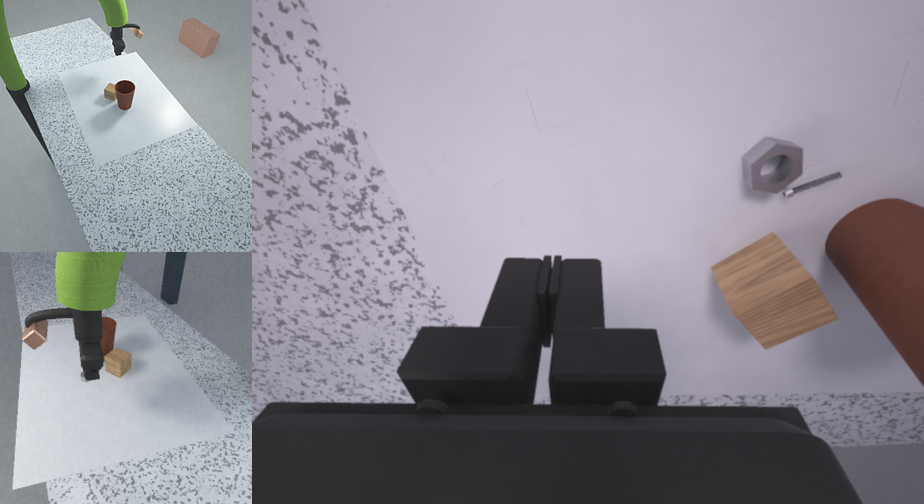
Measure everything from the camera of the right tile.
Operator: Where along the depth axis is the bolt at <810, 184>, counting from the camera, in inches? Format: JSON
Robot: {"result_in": 7.0}
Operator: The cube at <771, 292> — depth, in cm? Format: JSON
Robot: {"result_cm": 17.5}
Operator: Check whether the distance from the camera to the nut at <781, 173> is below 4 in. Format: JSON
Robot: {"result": false}
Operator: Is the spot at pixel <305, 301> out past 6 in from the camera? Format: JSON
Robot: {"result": true}
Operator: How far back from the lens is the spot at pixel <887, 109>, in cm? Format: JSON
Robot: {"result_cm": 15.9}
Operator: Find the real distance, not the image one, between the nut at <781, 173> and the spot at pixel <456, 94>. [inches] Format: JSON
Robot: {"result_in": 7.2}
